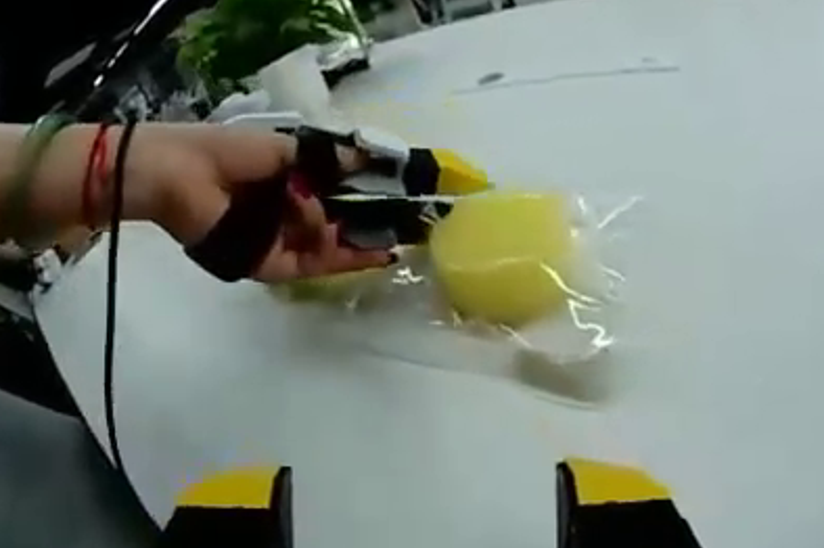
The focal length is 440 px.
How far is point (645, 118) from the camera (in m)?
0.334
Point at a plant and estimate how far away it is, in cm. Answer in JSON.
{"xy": [260, 19], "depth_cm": 67.2}
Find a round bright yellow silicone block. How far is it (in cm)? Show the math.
Location: (500, 249)
Edges: (433, 258), (571, 258)
Apparent span = 571 - 433 = 138 px
True span ≈ 7.3 cm
Distance = focal length × true span / apparent span = 440 × 7.3 / 138 = 23.3 cm
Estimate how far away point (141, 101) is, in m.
4.911
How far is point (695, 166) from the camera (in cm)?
26.2
